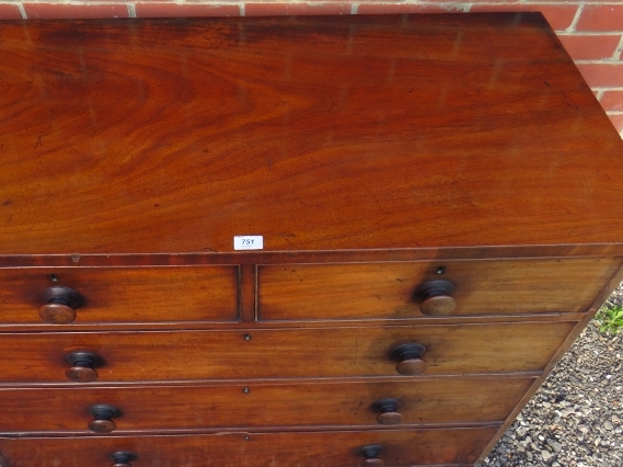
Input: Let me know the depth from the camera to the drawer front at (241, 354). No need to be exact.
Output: 140 cm.
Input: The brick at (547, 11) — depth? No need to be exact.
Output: About 163 cm from the camera.
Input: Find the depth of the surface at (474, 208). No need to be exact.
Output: The camera is 120 cm from the surface at (474, 208).
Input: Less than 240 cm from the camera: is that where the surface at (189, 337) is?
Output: Yes.
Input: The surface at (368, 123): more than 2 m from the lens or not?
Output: No.
